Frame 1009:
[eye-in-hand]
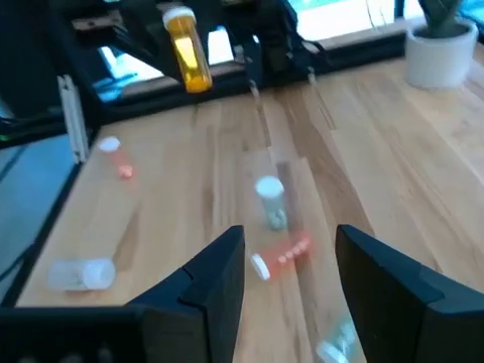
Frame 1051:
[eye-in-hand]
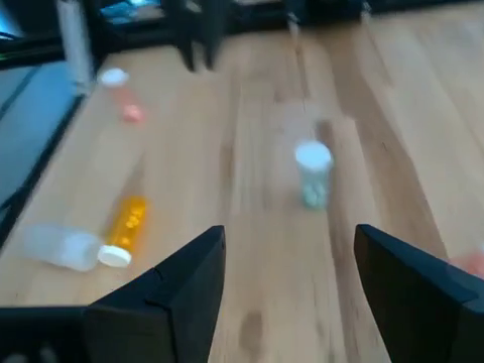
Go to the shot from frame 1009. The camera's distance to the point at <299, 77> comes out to 60.2cm.
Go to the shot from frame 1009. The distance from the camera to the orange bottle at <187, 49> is 27.7cm.
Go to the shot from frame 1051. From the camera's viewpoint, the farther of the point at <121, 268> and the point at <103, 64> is the point at <103, 64>.
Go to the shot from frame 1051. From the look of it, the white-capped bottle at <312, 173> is 25.5cm from the camera.
